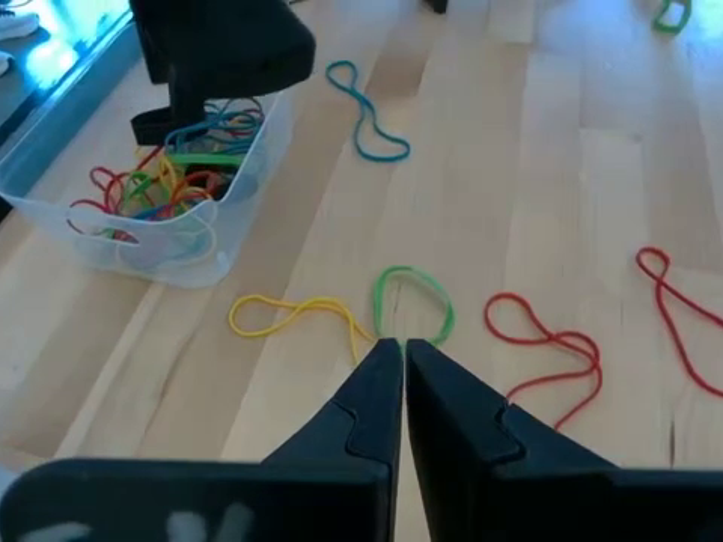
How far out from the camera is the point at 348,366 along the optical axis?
0.296 meters

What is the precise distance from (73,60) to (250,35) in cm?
37.7

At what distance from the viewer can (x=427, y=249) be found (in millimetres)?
344

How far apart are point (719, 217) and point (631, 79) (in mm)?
163

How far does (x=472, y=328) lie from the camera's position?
0.309 metres

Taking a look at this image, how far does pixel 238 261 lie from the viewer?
1.119 ft

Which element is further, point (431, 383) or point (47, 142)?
point (47, 142)

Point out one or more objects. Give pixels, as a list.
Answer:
- bin [47,207]

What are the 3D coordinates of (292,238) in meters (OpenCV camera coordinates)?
(-0.050, -0.023, 0.351)

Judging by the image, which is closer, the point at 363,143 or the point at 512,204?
the point at 512,204

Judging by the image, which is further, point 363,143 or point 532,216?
point 363,143

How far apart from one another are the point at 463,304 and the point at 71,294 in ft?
0.874

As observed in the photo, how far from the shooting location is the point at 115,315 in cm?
31.8

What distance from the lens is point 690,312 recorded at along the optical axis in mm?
313

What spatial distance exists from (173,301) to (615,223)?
1.030 ft

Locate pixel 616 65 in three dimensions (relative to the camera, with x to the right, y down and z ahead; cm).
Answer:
(23.5, -19.0, 45.8)

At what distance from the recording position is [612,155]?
0.392 meters

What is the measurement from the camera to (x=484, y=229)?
1.158ft
